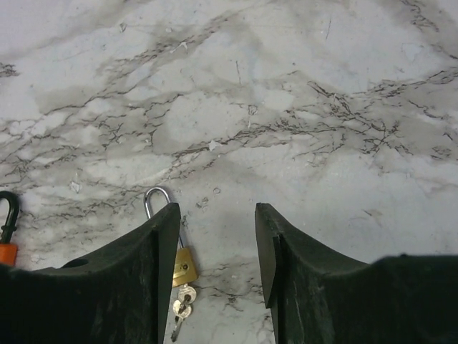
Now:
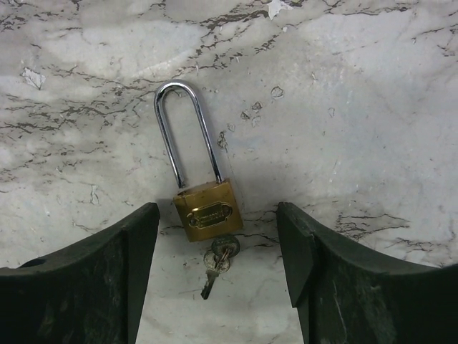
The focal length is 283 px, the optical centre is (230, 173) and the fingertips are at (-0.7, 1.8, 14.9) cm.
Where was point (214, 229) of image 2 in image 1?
[177, 280]
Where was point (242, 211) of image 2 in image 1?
[199, 269]
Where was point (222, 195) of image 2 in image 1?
[182, 256]
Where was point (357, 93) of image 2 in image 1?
[265, 189]
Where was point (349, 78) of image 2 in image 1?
[259, 181]
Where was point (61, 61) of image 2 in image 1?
[93, 176]
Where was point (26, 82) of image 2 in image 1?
[71, 189]
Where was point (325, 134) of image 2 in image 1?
[248, 215]
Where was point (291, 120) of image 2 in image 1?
[226, 207]
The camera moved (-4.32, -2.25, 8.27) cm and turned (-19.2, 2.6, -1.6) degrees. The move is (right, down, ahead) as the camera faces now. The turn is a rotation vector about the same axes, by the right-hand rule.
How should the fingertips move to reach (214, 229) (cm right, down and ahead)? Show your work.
Match in image 1: (177, 280)
Lens distortion: small
Corrected for the turn = (177, 280) rotated by (19.2, -2.6, 1.6) degrees = (166, 179)
Parallax in y = 179 − 229 = -50 px
Pixels from centre = 179 − 173 = 6 px
Depth = (focal length × move down − pixels from centre × move ahead) / parallax = (283 × (-2.25) − 6 × 8.27) / (-50) = (-636.75 − 49.62) / (-50) = -686.37 / (-50) = 13.7 cm
Right of the camera = (x − centre x) × depth / focal length = (214 − 230) × 13.7 / 283 = -0.8 cm
Down from the camera = (y − centre y) × depth / focal length = (229 − 173) × 13.7 / 283 = 2.7 cm
Offset = (right, down, depth) − fingertips = (-0.8, 2.7, 13.7) − (-0.7, 1.8, 14.9) = (-0.1, 0.9, -1.2) cm
Would closing now pinch that exact spot? yes
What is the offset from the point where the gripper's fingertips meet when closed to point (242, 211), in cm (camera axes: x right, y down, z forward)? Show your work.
Match in image 1: (199, 269)
Lens distortion: small
Corrected for the turn = (199, 269) rotated by (19.2, -2.6, 1.6) degrees = (187, 170)
Parallax in x = 187 − 242 = -55 px
Pixels from centre = 187 − 230 = -43 px
Depth = (focal length × move right − pixels from centre × move ahead) / parallax = (283 × (-4.32) − (-43) × 8.27) / (-55) = (-1222.56 − (-355.61)) / (-55) = -866.95 / (-55) = 15.8 cm
Right of the camera = (x − centre x) × depth / focal length = (242 − 230) × 15.8 / 283 = 0.7 cm
Down from the camera = (y − centre y) × depth / focal length = (211 − 173) × 15.8 / 283 = 2.1 cm
Offset = (right, down, depth) − fingertips = (0.7, 2.1, 15.8) − (-0.7, 1.8, 14.9) = (1.4, 0.3, 0.9) cm
Would closing now pinch that exact spot? yes
